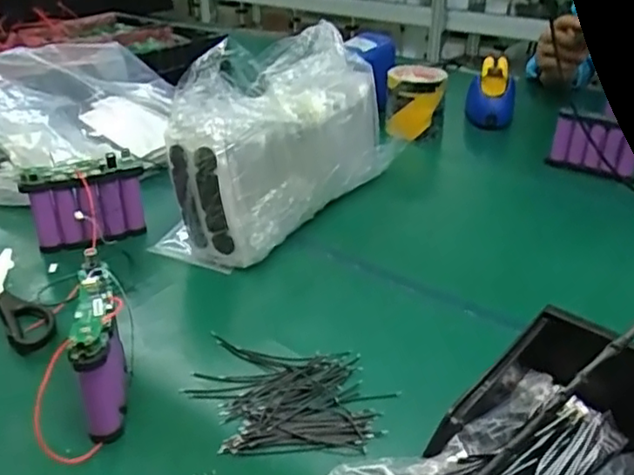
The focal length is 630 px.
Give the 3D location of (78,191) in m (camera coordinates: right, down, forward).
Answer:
(-0.258, -0.050, 0.687)

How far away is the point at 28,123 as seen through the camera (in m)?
0.761

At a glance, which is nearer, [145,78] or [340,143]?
[340,143]

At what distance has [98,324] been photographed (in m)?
0.424

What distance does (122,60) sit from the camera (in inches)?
37.94

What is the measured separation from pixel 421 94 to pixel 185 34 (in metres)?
0.493

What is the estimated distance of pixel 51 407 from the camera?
1.515 ft

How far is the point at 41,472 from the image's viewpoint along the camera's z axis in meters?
0.416

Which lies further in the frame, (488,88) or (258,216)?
(488,88)

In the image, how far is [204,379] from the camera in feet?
1.657

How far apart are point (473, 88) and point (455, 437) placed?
0.817 metres

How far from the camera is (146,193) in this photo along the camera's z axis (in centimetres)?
82.8

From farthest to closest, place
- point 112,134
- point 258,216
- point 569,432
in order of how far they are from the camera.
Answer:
point 112,134 > point 258,216 > point 569,432

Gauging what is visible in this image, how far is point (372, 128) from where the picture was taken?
2.641 feet

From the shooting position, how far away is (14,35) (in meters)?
1.262

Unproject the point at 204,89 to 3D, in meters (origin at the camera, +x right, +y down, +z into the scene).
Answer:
(-0.108, -0.142, 0.607)

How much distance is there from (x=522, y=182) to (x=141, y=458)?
665 mm

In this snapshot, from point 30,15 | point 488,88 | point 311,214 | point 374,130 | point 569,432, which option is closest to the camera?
point 569,432

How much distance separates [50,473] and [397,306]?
0.335 metres

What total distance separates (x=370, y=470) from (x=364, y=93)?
20.20 inches

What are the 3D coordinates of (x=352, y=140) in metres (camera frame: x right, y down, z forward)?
(0.042, -0.116, 0.756)

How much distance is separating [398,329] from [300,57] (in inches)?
12.97

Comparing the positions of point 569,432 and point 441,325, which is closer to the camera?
point 569,432
